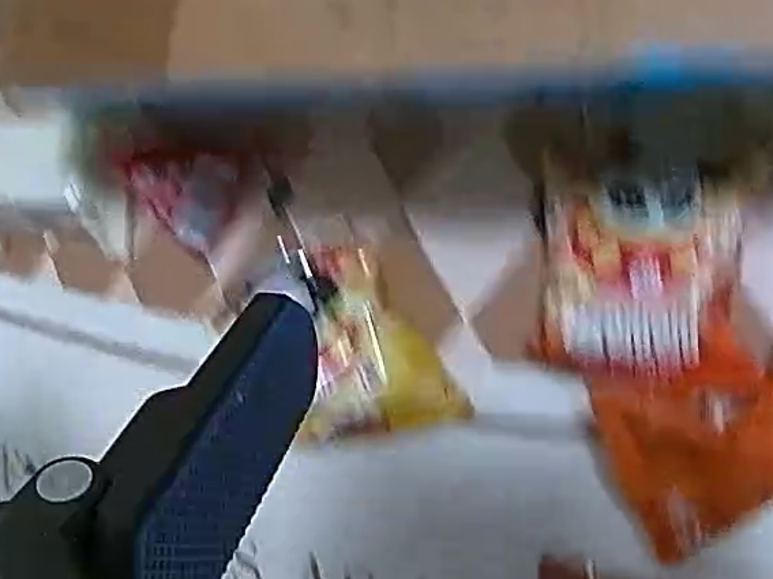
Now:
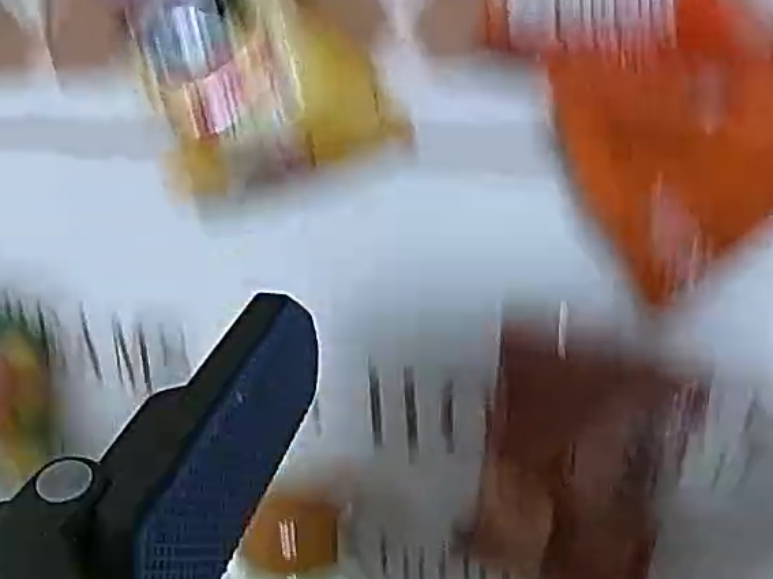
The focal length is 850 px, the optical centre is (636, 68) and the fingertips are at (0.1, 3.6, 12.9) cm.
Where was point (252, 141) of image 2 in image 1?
[340, 405]
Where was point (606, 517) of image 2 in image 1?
out of view
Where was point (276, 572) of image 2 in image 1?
out of view
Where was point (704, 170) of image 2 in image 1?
[711, 462]
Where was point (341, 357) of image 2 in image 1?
[401, 575]
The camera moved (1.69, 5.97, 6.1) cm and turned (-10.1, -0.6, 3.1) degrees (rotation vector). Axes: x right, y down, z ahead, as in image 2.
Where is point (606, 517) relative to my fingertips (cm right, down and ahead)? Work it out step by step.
Same point in image 1: out of view, so can't triangulate
Depth by eye ≈ 24.7 cm
Right of the camera ≈ -1.0 cm
Down from the camera ≈ 14.5 cm
From the fingertips = (right, down, depth) − fingertips = (-1.0, 14.5, 24.7) − (0.1, 3.6, 12.9) = (-1.1, 10.9, 11.8) cm
Between the fingers? no
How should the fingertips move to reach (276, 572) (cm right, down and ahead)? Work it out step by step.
Same point in image 1: out of view, so can't triangulate
Depth by eye ≈ 25.7 cm
Right of the camera ≈ -13.6 cm
Down from the camera ≈ 19.0 cm
From the fingertips = (right, down, depth) − fingertips = (-13.6, 19.0, 25.7) − (0.1, 3.6, 12.9) = (-13.7, 15.4, 12.8) cm
Between the fingers? no
